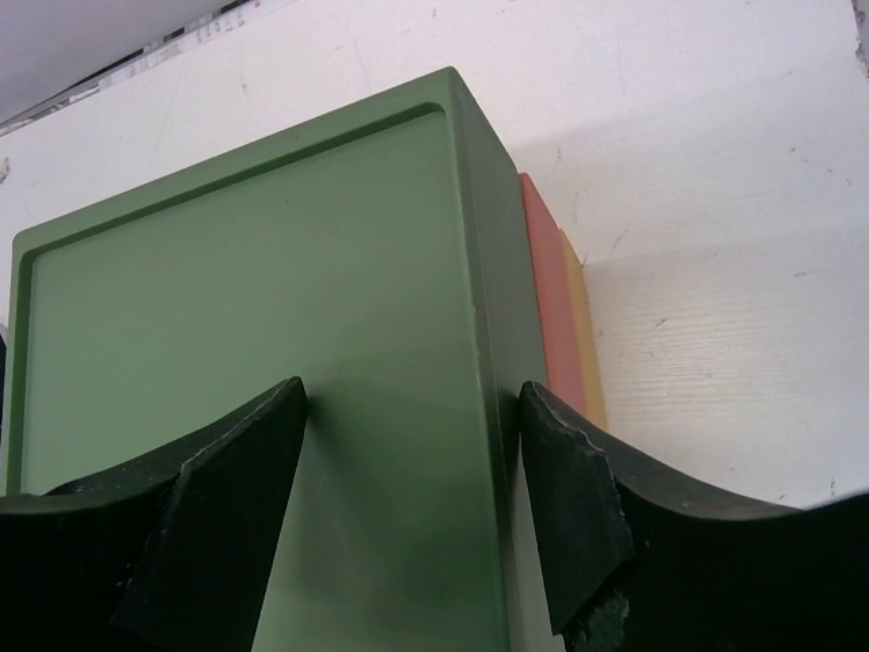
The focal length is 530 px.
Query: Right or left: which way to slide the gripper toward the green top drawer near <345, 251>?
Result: To bring the tool in line with the green top drawer near <345, 251>, nudge it left.
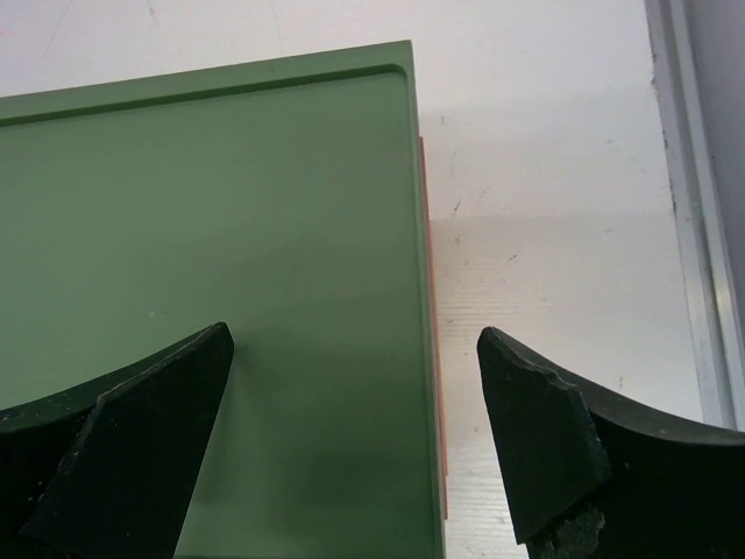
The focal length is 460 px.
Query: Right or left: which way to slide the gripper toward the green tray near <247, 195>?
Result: To bring the tool in line with the green tray near <247, 195>, nudge it left.
